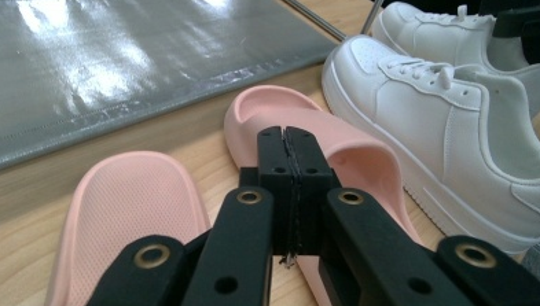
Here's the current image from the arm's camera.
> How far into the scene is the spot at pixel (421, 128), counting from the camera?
264 mm
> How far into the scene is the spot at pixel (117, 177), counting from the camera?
199 mm
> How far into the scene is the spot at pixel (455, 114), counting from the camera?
242 mm
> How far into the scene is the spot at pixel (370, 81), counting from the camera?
304 mm
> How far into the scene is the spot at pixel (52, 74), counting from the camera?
281 mm
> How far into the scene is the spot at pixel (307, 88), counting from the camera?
365 mm
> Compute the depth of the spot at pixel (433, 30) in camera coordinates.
390 mm
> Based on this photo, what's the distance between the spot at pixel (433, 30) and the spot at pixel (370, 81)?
164 mm
